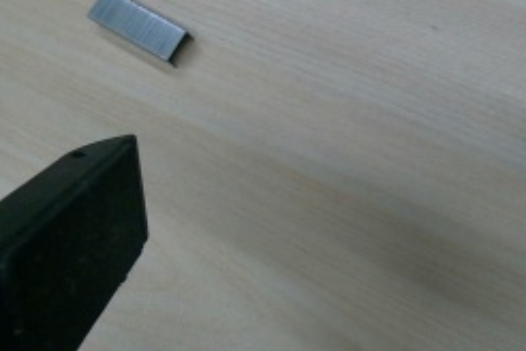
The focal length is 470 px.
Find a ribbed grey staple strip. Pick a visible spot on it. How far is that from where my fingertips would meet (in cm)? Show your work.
Where the fingertips would meet: at (365, 148), depth ≈ 11.2 cm
Ribbed grey staple strip: at (120, 13), depth ≈ 16.0 cm
Ahead = object depth - fingertip depth = 16.0 - 11.2 = 4.8 cm
Right of the fingertips ≈ -8.0 cm
Down from the fingertips ≈ -4.4 cm
Distance = sqrt(ahead^2 + right^2 + down^2) = sqrt(4.8^2 + (-8.0)^2 + (-4.4)^2) = 10.3 cm
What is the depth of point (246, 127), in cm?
15.5
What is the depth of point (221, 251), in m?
0.147
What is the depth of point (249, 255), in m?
0.146
